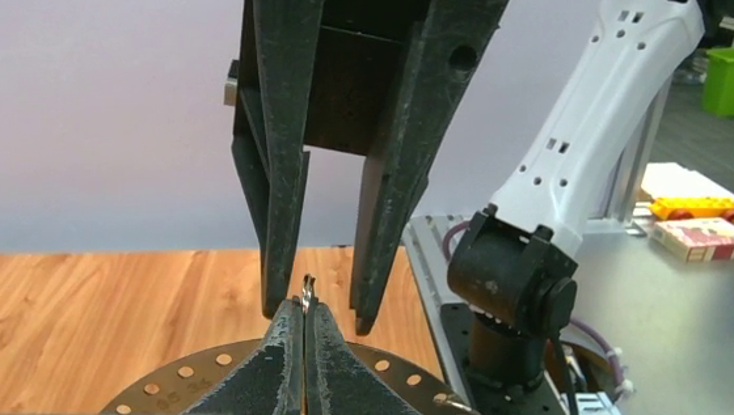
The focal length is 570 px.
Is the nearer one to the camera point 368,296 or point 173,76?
point 368,296

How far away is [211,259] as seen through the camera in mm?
667

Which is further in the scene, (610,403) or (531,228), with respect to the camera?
(610,403)

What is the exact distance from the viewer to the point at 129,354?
1.673 ft

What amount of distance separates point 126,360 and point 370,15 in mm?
449

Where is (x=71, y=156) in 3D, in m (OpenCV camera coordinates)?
(-0.378, -0.066, 0.695)

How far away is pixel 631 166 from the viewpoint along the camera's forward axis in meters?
0.776

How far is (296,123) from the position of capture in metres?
0.155

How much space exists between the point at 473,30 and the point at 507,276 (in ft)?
0.956

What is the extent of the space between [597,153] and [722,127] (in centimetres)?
375.2

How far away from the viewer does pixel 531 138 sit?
76.8cm

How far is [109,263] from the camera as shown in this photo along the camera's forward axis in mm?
650

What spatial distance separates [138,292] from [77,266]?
4.14 inches

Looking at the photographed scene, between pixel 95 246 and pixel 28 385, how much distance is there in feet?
1.029

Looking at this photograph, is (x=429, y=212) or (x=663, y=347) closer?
(x=663, y=347)

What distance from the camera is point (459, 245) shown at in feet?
1.494

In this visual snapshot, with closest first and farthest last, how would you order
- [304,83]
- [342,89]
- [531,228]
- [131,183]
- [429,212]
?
1. [304,83]
2. [342,89]
3. [531,228]
4. [131,183]
5. [429,212]

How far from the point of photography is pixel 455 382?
0.495 m

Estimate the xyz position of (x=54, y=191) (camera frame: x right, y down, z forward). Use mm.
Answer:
(-411, -22, 711)

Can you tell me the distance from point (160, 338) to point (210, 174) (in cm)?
26.1

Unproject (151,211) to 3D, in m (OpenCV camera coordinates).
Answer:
(-0.291, 0.005, 0.741)

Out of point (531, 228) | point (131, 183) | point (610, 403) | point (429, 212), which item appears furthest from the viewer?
point (429, 212)

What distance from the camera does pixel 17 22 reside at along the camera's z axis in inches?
24.52
